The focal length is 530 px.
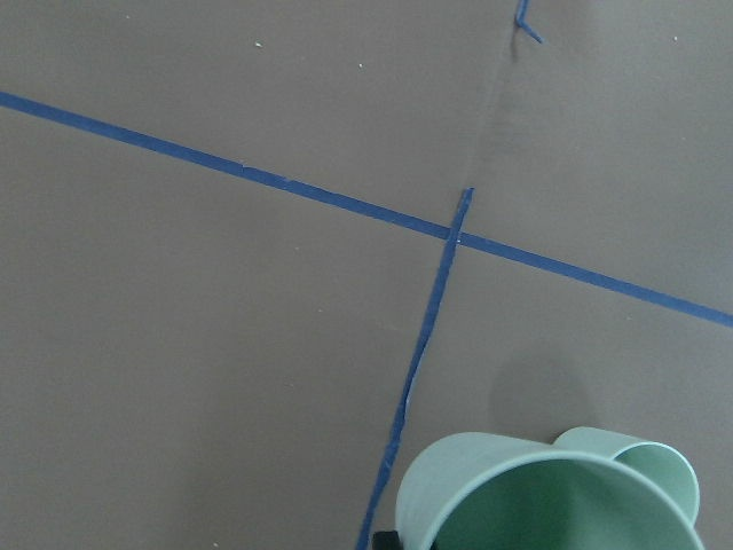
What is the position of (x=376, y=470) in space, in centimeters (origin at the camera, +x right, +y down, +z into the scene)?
(0.7, 14.3, 39.3)

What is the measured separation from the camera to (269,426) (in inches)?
15.21

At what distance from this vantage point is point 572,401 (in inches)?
16.18

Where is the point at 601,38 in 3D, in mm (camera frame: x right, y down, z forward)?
(188, -191, 423)

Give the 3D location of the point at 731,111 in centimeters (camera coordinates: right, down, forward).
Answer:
(29.9, -13.6, 43.3)

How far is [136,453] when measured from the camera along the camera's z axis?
377mm

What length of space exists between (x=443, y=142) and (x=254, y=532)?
0.320m

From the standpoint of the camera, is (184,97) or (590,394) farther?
(590,394)

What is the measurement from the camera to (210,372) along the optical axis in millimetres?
383

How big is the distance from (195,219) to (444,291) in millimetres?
192

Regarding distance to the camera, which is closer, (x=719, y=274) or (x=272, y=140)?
(x=272, y=140)

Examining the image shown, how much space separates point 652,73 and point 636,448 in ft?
0.957

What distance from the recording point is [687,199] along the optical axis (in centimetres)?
42.6

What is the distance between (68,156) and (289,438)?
257 millimetres

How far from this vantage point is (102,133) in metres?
0.381

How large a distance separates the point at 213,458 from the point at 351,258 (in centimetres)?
17.5

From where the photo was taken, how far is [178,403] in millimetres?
381

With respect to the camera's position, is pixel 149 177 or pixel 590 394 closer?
pixel 149 177

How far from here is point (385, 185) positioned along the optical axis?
0.400 m

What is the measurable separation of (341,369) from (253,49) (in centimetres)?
24.5

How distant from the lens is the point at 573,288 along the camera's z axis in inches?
16.29
